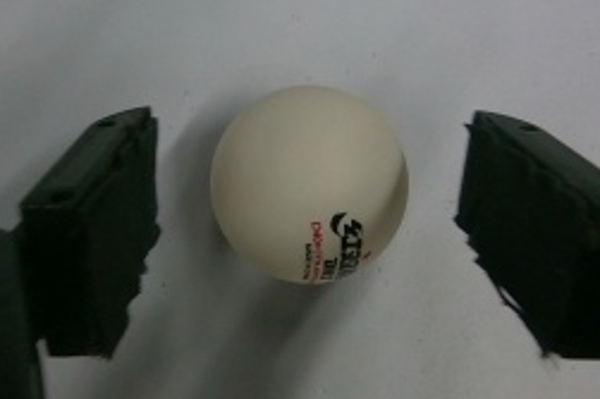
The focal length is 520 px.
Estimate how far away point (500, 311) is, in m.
0.13
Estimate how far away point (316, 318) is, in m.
0.12
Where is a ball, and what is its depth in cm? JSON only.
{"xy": [307, 185], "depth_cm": 8.9}
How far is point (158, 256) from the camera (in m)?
0.12
